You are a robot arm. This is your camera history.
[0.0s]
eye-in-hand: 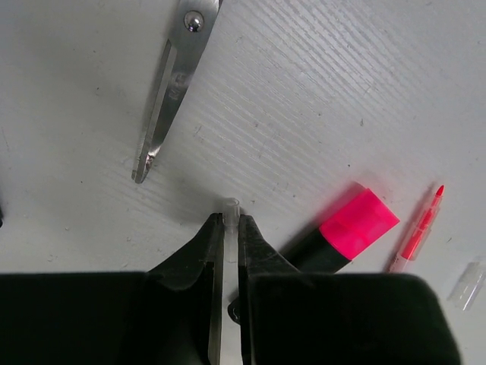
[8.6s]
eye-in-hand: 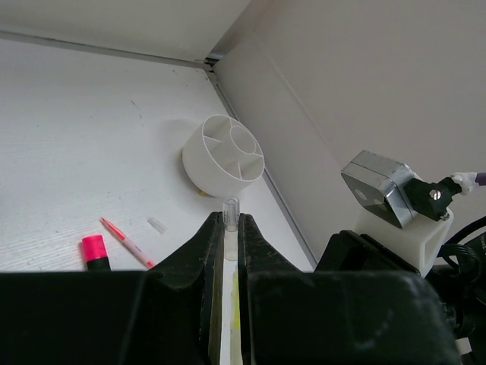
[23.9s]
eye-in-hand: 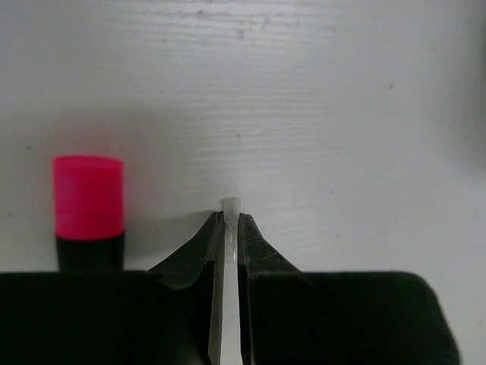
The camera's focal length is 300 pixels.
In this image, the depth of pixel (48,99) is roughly twelve centimetres.
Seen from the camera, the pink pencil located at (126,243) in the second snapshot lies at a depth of forty-four centimetres.
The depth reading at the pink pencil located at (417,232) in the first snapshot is sixteen centimetres.
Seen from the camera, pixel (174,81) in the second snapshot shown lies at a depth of sixty-nine centimetres.
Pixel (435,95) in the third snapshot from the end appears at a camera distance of thirteen centimetres.
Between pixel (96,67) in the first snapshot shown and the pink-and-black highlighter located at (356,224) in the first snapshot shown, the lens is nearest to pixel (96,67) in the first snapshot shown.
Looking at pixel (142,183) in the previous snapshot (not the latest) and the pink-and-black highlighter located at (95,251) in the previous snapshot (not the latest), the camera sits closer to the pink-and-black highlighter located at (95,251) in the previous snapshot (not the latest).
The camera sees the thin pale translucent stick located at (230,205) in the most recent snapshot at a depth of fifteen centimetres.
